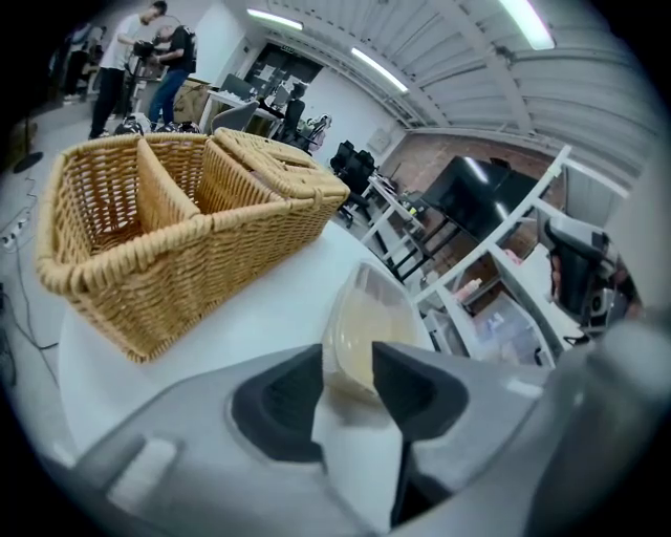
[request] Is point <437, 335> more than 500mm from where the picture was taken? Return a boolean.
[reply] True
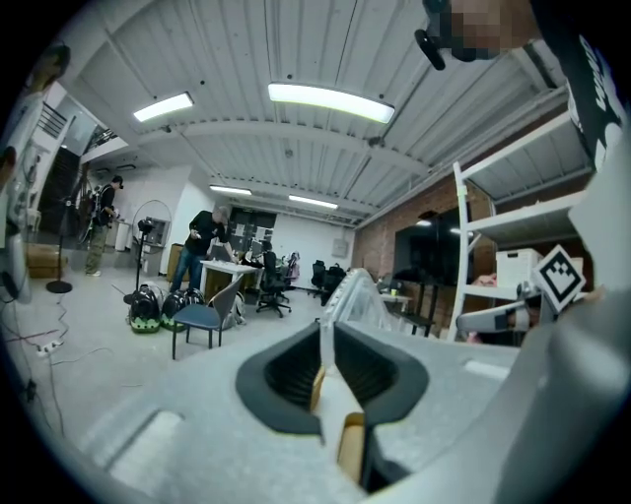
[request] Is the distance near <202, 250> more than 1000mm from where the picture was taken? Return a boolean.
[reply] True
